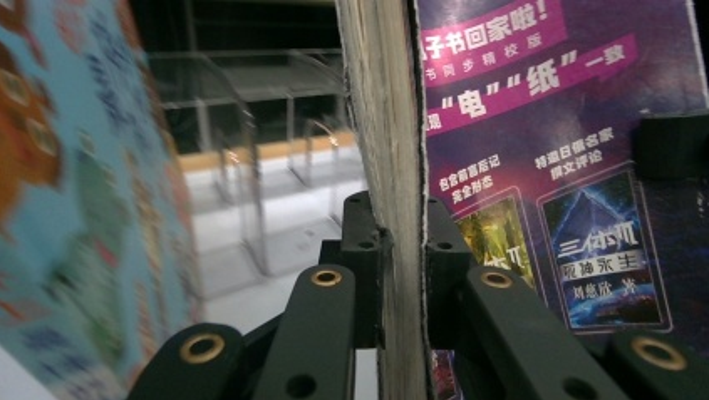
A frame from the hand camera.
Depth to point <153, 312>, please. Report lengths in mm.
124 millimeters

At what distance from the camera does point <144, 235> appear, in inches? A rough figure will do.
5 inches

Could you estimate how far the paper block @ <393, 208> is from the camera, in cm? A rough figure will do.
8 centimeters

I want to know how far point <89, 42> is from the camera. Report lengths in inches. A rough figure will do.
5 inches

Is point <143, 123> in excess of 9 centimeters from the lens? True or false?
true

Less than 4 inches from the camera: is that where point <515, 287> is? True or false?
true

